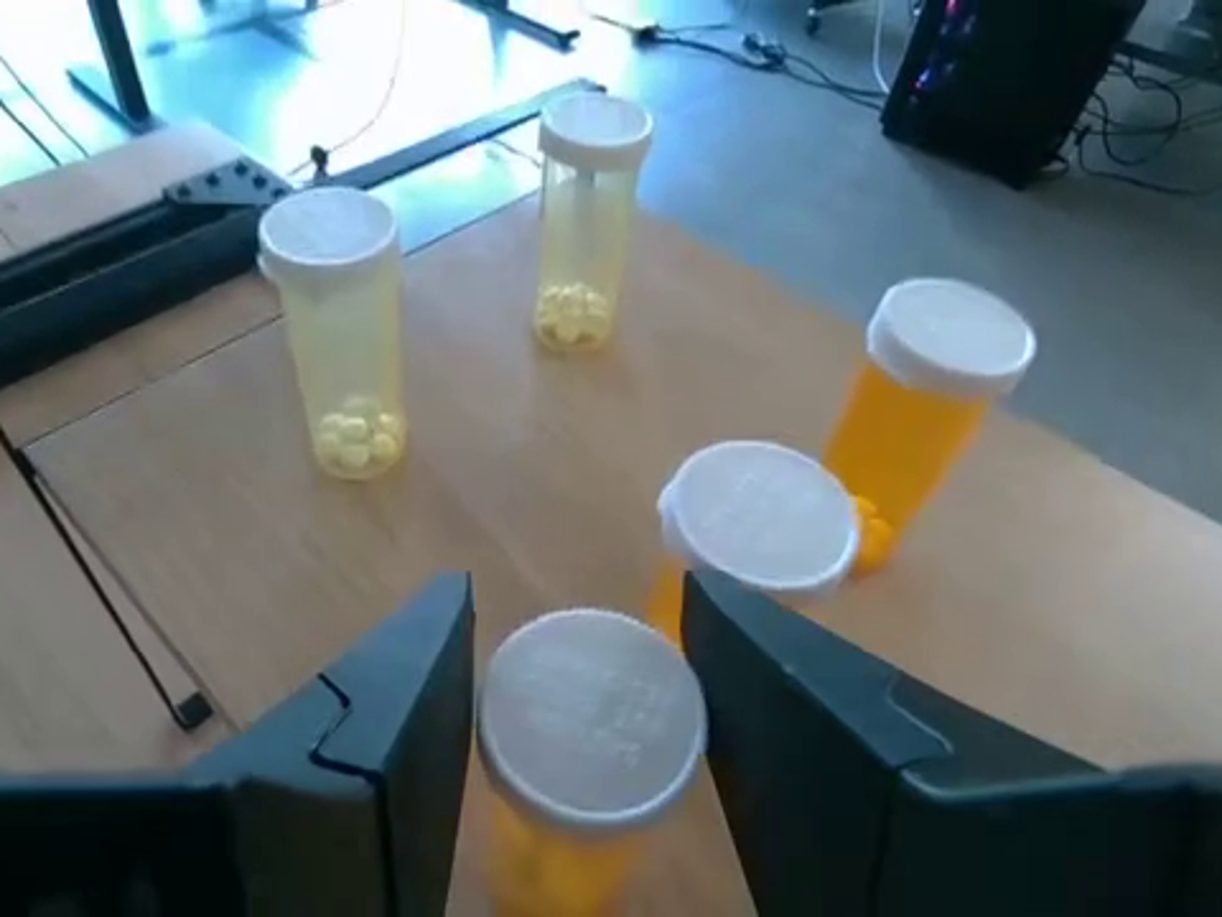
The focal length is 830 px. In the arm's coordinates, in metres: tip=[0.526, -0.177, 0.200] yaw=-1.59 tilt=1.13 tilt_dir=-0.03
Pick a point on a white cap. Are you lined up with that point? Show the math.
White cap: pixel (591, 719)
Where the gripper would land, going straight down: (566, 775)
Offset right in the image ≈ -0.003 m
Offset up in the image ≈ -0.021 m (as if seen from straight overhead; perspective puts the point's pixel above the landing spot)
Image right, in the arm's axes = (cos(yaw), sin(yaw)) = (cos(-1.59), sin(-1.59)) = (-0.019, -1.000)
Image up, in the arm's axes = (-sin(yaw), cos(yaw)) = (1.000, -0.019)
Move = offset right * image right + offset up * image up = -0.003 * (-0.019, -1.000) + (-0.021) * (1.000, -0.019) = (-0.021, 0.003) m
Goal = tip + move = (0.526, -0.177) + (-0.021, 0.003) = (0.505, -0.174) m
Length of the move = sqrt((-0.021)^2 + 0.003^2) = 0.021 m
Lined up (within 0.02 m)? 0.021 >= 0.02, so no
